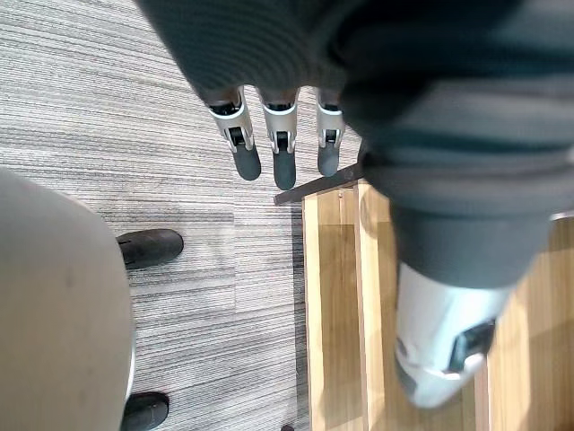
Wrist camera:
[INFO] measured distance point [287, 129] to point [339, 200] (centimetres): 45
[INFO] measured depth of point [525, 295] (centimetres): 27
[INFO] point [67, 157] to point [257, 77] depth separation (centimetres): 39
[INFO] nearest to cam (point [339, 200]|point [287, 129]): point [287, 129]
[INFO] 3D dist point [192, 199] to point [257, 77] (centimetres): 52
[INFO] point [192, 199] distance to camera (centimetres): 55
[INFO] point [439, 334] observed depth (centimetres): 7
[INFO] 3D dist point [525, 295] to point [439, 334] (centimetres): 28
